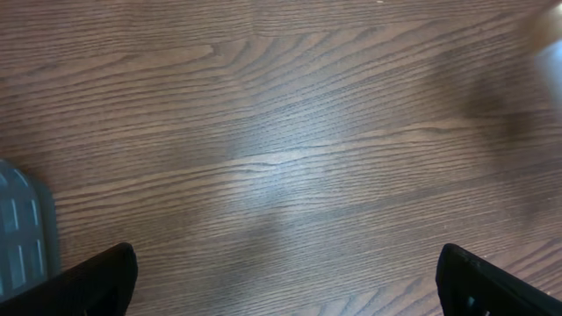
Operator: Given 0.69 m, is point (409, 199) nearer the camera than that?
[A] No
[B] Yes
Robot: B
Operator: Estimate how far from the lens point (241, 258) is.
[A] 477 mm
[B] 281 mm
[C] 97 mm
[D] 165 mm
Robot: B
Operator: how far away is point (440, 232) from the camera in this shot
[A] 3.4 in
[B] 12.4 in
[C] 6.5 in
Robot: B
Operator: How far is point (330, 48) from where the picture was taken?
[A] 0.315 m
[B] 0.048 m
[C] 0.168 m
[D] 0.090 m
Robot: A
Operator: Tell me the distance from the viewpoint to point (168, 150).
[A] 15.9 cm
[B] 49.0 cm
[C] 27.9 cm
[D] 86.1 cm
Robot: C
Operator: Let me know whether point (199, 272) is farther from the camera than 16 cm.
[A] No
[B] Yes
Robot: B
